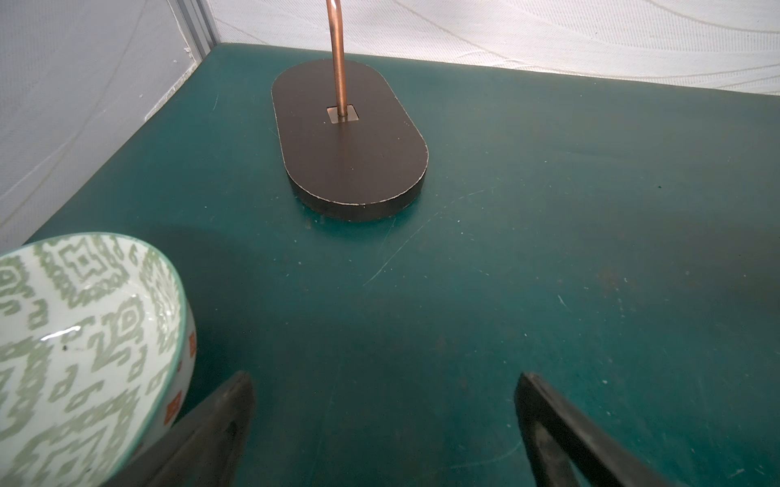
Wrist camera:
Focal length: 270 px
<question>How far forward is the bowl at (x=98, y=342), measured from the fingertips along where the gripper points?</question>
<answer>0.042 m or so.</answer>
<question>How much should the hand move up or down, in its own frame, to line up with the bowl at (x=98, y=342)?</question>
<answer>It's 0.025 m down in the gripper's frame.</answer>
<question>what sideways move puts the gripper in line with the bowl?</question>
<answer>Best guess: 0.151 m to the left.</answer>
